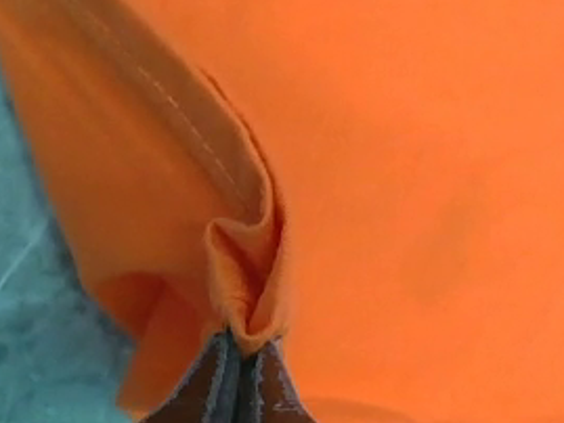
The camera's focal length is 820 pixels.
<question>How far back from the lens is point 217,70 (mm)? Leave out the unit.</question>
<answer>226</answer>
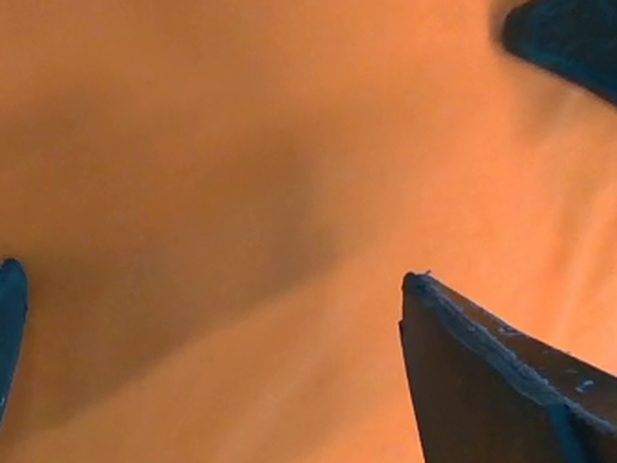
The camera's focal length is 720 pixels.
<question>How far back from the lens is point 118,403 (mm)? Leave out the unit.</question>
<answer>167</answer>
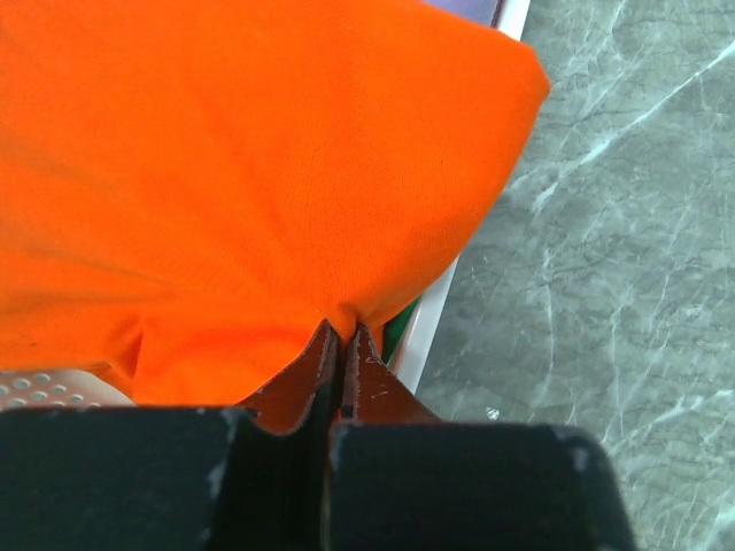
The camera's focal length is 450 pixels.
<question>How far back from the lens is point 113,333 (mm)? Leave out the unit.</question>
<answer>202</answer>
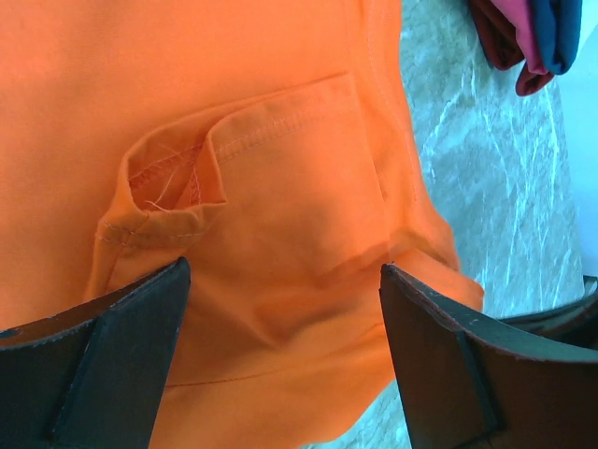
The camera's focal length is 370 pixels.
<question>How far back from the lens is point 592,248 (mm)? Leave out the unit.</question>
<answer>486</answer>
